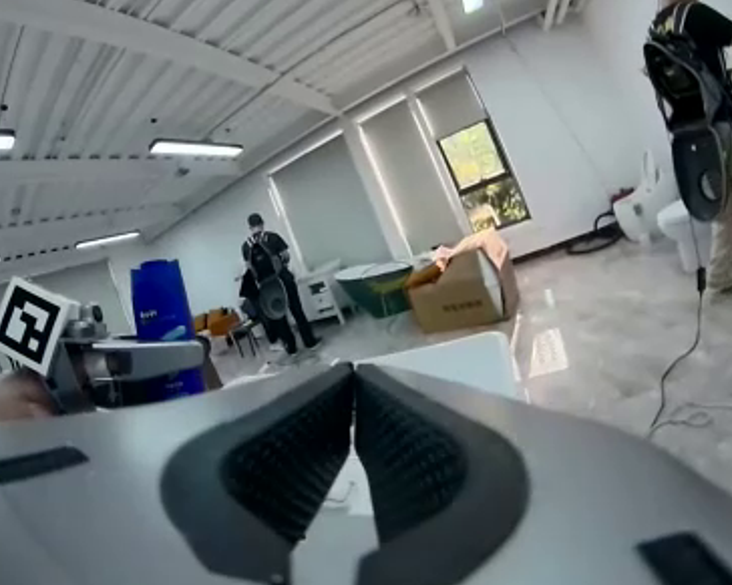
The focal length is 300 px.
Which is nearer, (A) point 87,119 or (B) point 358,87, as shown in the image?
(A) point 87,119

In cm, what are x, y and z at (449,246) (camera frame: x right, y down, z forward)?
(112.3, -59.3, 396.7)

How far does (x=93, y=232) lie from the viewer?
3.77 m

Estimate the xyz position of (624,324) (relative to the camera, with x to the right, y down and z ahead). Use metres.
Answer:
(1.561, 0.276, 1.573)

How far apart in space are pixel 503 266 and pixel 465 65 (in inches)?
106.98

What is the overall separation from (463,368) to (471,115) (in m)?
3.47

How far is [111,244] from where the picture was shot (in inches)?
162.10

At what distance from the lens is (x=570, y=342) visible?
1.74 meters

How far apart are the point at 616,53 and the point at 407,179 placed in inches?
116.98

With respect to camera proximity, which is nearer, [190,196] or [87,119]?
[87,119]

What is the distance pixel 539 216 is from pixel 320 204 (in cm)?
306.8

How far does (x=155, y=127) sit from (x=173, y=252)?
3.21 m

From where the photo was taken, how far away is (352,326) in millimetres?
3884

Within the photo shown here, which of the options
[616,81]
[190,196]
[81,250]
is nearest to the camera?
[616,81]

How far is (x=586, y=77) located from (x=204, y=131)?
4665mm

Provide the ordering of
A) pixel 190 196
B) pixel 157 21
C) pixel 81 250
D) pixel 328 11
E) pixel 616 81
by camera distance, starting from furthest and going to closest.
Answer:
pixel 190 196 > pixel 81 250 > pixel 616 81 > pixel 328 11 > pixel 157 21

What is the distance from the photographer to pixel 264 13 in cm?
157.5

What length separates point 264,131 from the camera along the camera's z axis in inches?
143.20

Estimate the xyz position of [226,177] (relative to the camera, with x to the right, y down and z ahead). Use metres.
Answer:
(-2.333, -1.809, 4.468)

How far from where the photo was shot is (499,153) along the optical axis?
336.9 cm

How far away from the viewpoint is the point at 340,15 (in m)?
1.89

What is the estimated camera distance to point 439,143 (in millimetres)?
3623
